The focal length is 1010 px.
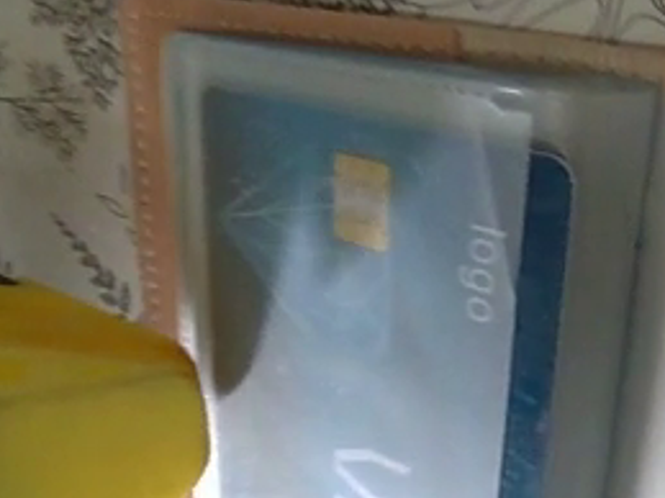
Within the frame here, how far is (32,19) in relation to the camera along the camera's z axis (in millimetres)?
175

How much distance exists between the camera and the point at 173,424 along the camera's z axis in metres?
0.132

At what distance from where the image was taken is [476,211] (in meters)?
0.109

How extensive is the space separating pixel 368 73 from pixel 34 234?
103 mm

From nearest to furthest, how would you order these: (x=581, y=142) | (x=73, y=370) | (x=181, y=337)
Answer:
(x=581, y=142) → (x=73, y=370) → (x=181, y=337)

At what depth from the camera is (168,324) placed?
6.86 inches

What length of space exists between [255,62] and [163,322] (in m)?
0.063

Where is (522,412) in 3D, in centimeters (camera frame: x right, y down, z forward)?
(2.1, 1.8, 11.3)

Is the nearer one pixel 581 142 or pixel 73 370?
pixel 581 142

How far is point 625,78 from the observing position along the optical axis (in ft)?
0.355

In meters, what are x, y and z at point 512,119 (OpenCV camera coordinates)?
(0.018, -0.013, 0.104)

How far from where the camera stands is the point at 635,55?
10.7 centimetres

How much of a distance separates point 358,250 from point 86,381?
0.122 feet

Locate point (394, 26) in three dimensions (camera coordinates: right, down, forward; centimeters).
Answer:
(0.8, -2.8, 12.6)

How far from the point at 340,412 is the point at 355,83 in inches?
1.70

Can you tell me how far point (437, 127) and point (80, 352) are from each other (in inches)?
2.22

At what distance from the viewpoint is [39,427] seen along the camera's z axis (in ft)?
0.377

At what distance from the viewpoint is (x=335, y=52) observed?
0.404 feet

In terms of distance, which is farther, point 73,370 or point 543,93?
point 73,370

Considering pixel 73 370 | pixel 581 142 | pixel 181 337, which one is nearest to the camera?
pixel 581 142

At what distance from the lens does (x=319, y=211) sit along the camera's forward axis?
125 millimetres

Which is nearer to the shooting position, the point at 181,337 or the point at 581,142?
the point at 581,142

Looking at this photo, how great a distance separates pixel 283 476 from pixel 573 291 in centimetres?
5.8
